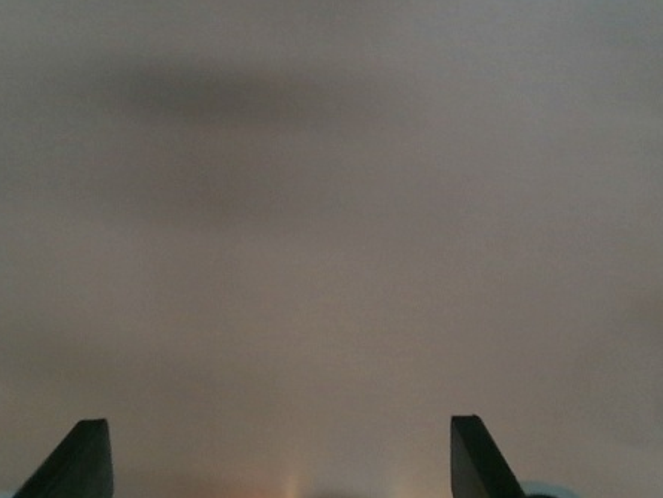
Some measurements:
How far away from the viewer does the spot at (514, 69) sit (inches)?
Roughly 16.9in from the viewpoint.
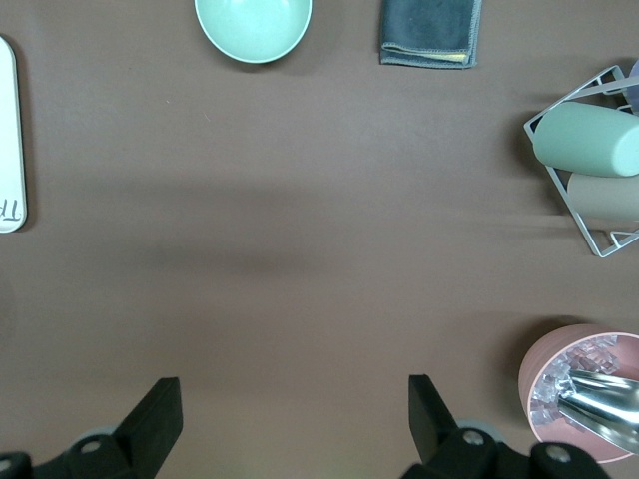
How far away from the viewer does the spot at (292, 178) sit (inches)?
Roughly 21.2in from the viewpoint.
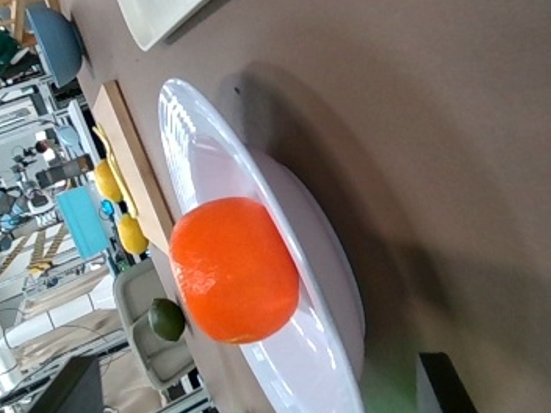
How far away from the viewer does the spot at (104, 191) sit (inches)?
Roughly 45.6in from the viewpoint.
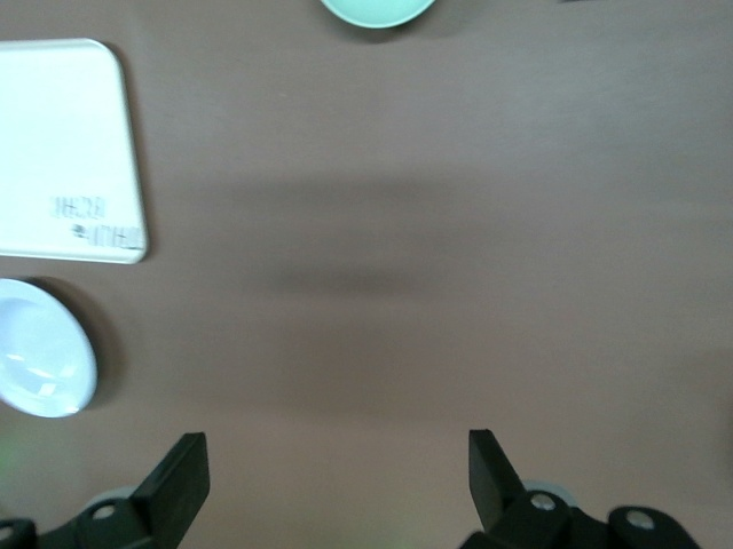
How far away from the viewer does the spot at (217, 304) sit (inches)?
Roughly 23.0in from the viewpoint.
